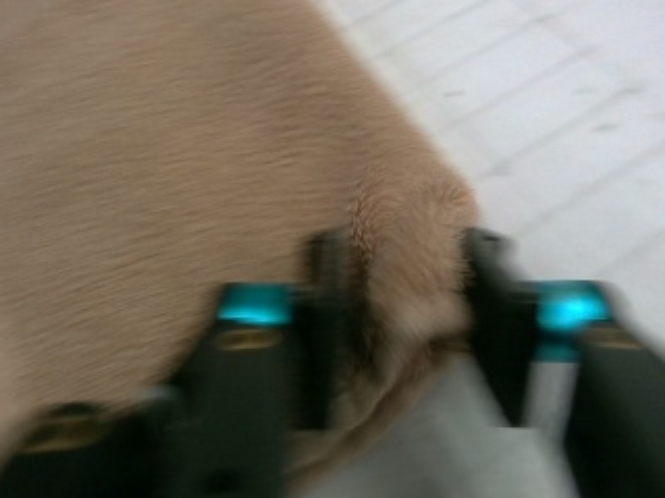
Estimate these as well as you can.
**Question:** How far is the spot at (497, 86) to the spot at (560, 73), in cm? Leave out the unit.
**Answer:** 1.9

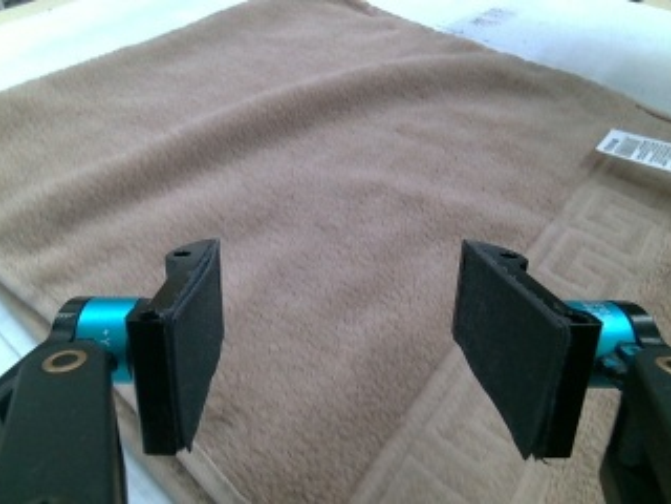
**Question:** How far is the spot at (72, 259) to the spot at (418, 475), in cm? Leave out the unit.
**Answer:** 16.7

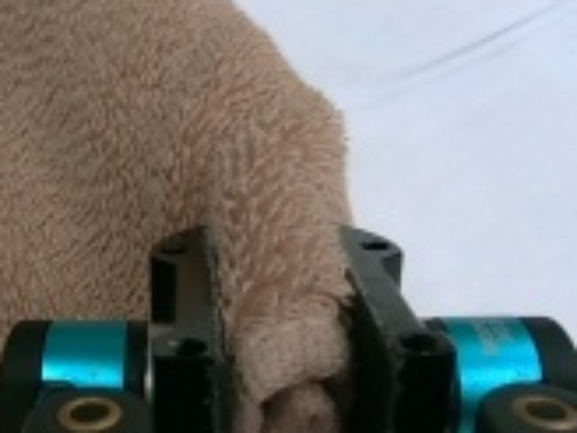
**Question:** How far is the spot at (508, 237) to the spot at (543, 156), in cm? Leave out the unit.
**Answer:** 3.0

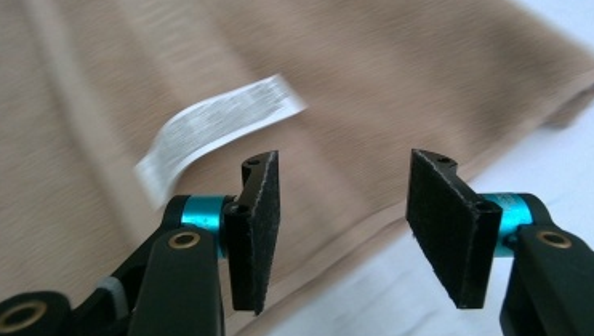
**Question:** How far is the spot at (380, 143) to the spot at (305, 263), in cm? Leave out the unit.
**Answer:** 7.7

